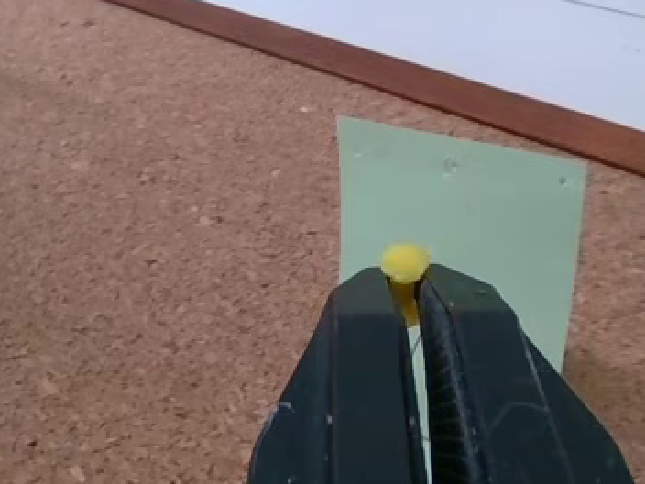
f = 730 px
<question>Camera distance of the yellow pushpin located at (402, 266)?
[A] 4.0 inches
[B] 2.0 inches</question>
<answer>A</answer>
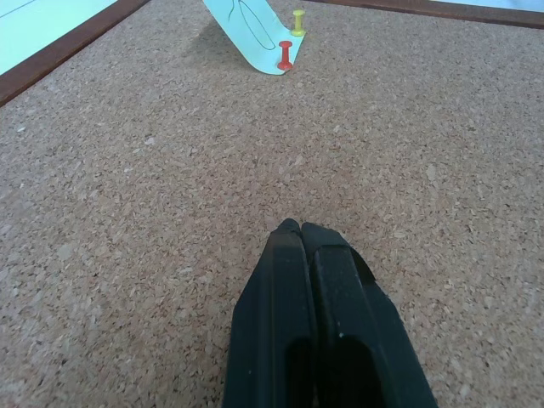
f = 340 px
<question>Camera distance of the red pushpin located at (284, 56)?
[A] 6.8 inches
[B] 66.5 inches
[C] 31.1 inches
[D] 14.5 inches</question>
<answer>A</answer>
